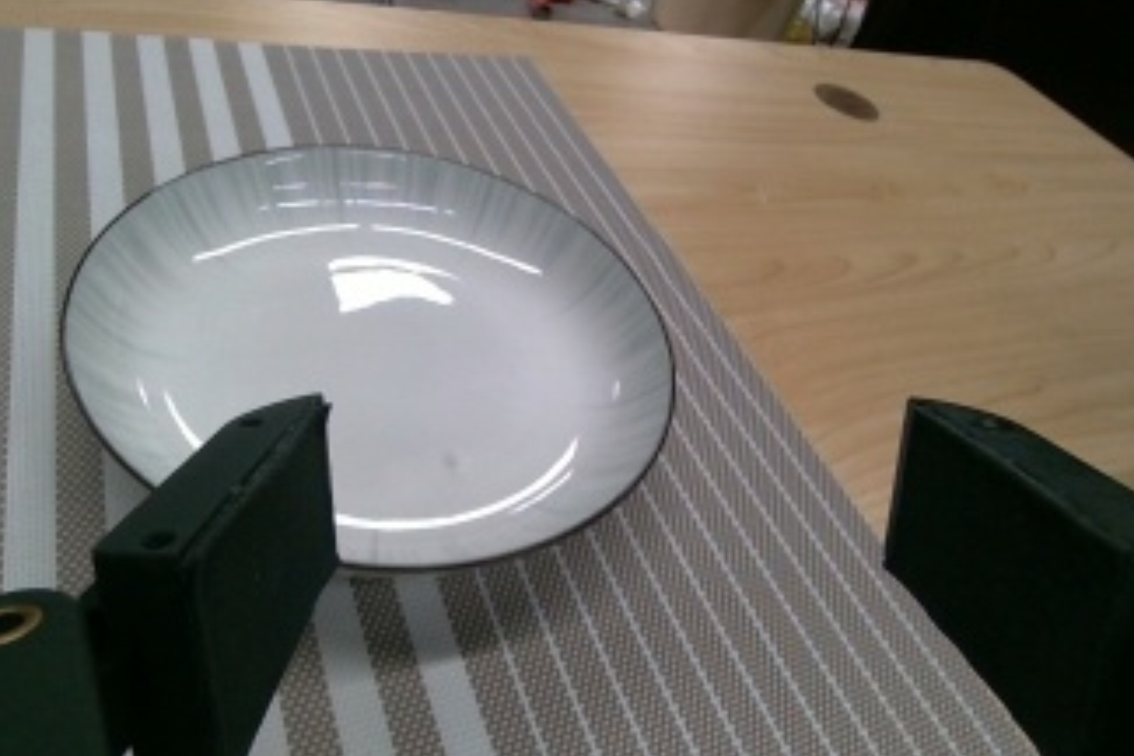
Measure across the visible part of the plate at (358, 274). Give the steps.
True span ≈ 17.4 cm
Edges: (98, 236), (644, 464)
Span in the image = √((644 − 98)² + (464 − 236)²) = 592 px
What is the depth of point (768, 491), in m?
0.263
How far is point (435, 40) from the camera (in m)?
0.436
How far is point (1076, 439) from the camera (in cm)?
32.9
